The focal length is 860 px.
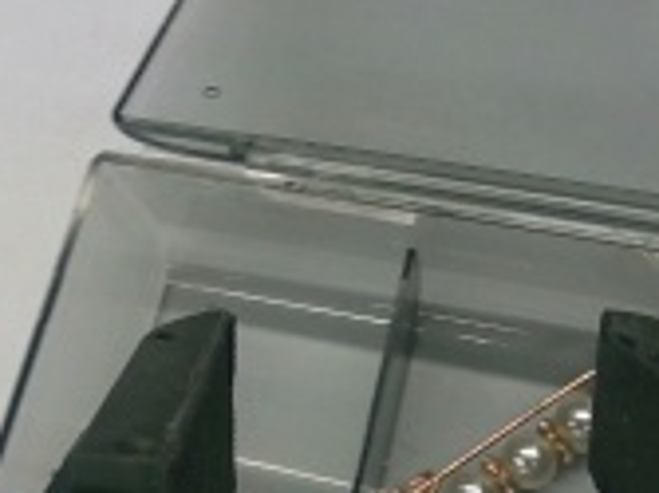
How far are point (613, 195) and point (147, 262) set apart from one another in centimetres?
10.0

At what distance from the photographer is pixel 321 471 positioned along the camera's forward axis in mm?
181

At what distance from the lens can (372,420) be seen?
0.549ft

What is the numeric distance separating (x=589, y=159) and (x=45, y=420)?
0.112 meters

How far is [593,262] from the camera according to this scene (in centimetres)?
15.8

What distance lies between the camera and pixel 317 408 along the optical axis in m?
0.187

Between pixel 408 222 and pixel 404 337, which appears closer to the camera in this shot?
pixel 408 222

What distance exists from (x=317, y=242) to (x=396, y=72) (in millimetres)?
38

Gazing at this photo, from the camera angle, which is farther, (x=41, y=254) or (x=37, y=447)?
(x=41, y=254)

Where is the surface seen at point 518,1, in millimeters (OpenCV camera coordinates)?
(42, -53, 193)

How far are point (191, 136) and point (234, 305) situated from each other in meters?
0.046

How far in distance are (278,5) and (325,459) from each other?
100 mm

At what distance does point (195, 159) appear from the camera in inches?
6.63

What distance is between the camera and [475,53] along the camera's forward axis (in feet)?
0.597

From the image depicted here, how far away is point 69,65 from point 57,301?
0.097 meters

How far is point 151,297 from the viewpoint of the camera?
19.8 cm

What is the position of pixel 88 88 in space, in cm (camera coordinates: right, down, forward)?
(-6.3, -4.1, 23.1)

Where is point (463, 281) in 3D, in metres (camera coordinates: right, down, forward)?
(0.028, 0.008, 0.181)

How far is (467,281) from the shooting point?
18.0 centimetres

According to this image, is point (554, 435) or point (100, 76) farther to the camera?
point (100, 76)

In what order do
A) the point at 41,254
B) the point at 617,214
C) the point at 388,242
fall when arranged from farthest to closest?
the point at 41,254 → the point at 388,242 → the point at 617,214

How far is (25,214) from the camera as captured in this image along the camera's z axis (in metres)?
0.220

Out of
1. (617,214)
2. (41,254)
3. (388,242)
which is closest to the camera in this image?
(617,214)
